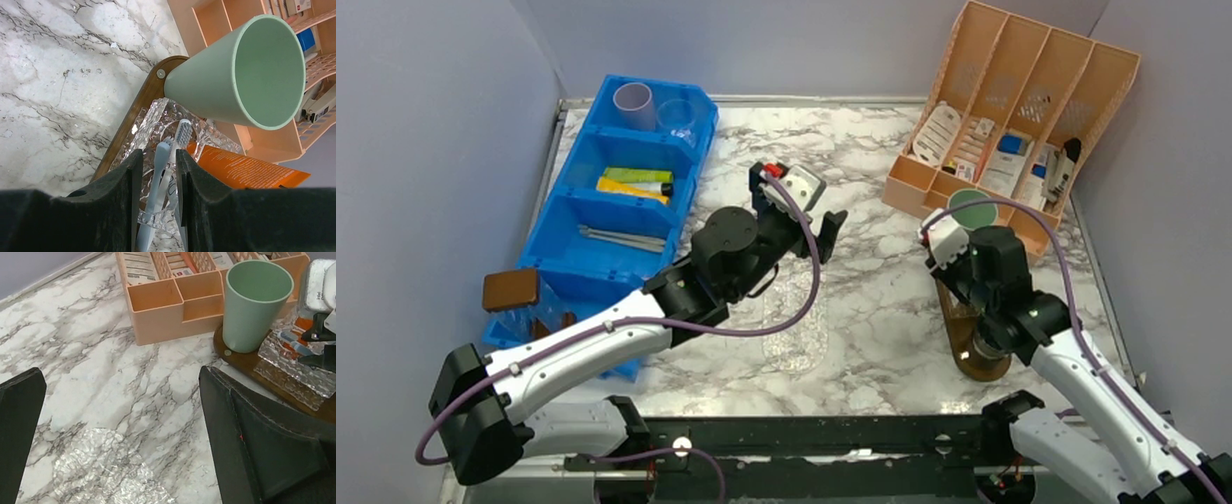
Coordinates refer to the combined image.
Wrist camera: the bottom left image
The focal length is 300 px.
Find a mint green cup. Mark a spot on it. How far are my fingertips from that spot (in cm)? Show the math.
Where the fingertips would meet: pixel (121, 373), depth ≈ 14.9 cm
Mint green cup: pixel (256, 305), depth ≈ 37.7 cm
Ahead = object depth - fingertip depth = 37.7 - 14.9 = 22.8 cm
Right of the fingertips ≈ 16.0 cm
Down from the fingertips ≈ -5.7 cm
Total distance = sqrt(ahead^2 + right^2 + down^2) = sqrt(22.8^2 + 16.0^2 + (-5.7)^2) = 28.4 cm
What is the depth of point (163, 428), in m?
0.437
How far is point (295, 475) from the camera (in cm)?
6.3
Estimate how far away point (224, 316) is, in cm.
44.9
